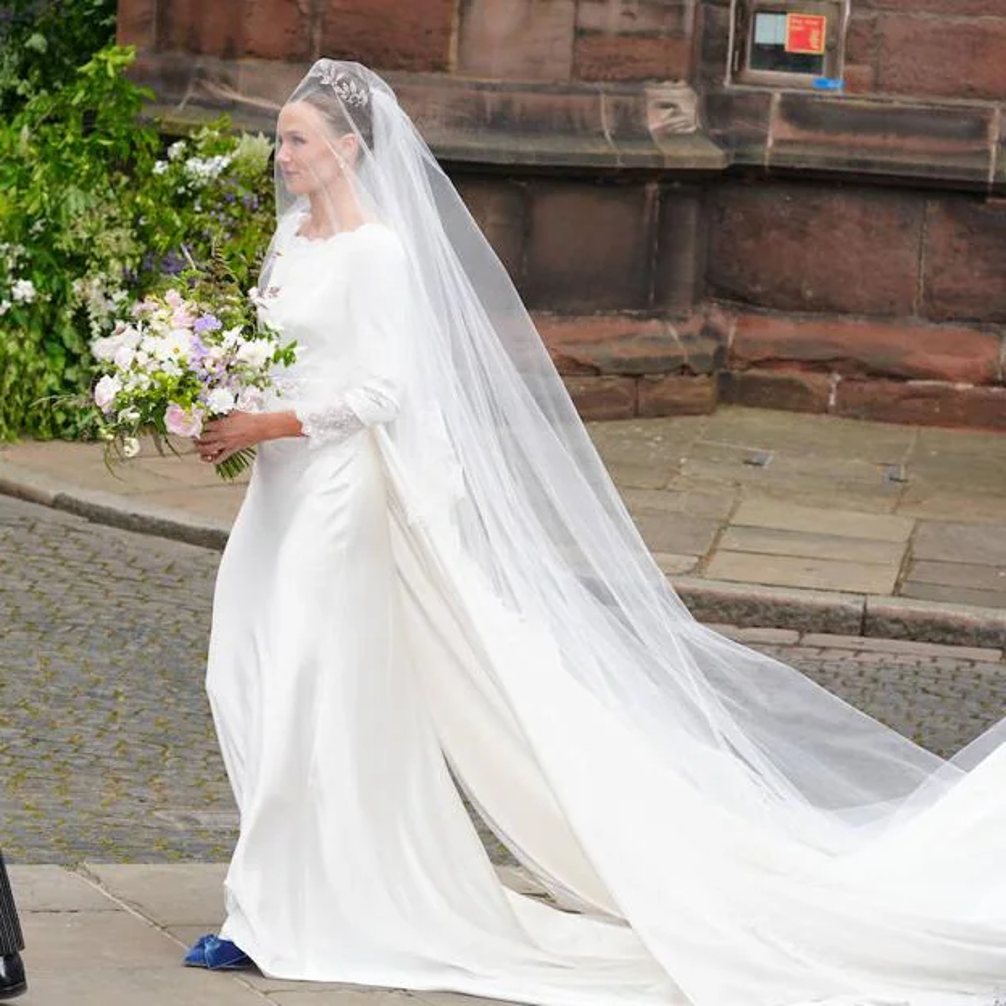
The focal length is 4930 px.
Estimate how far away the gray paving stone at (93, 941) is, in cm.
1104.7
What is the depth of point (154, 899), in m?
11.953
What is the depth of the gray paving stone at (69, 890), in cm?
1174.2
